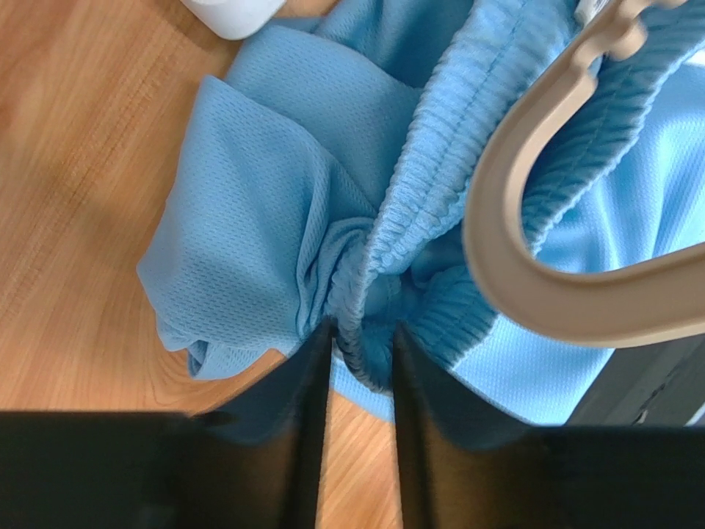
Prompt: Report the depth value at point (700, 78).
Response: 17.3cm.

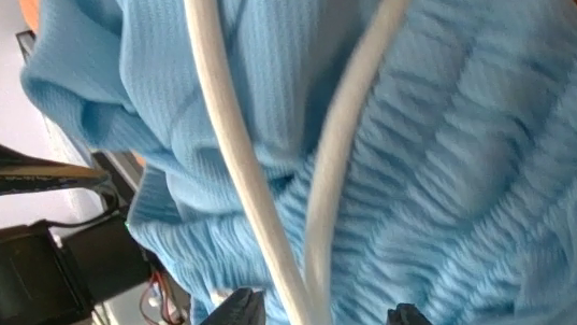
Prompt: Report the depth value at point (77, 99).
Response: 19.5cm.

